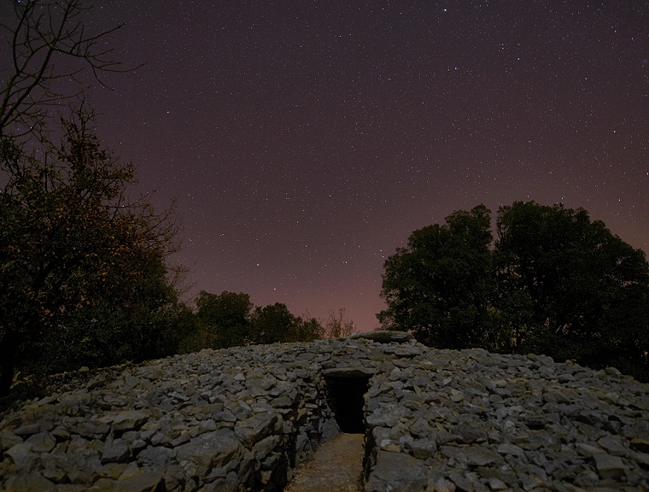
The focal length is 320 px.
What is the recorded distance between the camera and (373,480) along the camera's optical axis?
6.24m

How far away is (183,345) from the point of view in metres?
20.4

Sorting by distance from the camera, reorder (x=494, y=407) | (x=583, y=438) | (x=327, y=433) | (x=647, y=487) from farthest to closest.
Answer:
(x=327, y=433)
(x=494, y=407)
(x=583, y=438)
(x=647, y=487)

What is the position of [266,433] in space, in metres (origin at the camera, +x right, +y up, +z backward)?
(-1.43, -4.65, -7.97)

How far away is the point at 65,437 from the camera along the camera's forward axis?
618cm

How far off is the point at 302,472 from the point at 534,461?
19.9 feet

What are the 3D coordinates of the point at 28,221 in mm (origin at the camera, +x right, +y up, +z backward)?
(-6835, 562, -7422)

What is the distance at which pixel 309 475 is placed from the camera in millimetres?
9023

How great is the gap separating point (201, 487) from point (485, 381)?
316 inches

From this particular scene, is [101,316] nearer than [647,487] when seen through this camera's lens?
No

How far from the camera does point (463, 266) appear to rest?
20.7 metres

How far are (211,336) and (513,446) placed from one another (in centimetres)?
2179

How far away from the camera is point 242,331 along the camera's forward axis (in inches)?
1284

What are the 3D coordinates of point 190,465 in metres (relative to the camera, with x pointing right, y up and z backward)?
(-2.52, -4.12, -6.02)

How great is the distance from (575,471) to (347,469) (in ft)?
19.0

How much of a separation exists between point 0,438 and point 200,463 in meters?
3.50

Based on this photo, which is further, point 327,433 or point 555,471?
point 327,433

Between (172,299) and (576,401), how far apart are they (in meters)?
19.2

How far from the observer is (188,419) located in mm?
7570

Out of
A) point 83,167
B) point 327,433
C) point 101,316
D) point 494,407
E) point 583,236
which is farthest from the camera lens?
point 583,236

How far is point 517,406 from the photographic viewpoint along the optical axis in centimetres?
805

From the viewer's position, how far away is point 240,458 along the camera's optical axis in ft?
22.3

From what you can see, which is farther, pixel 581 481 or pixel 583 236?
pixel 583 236
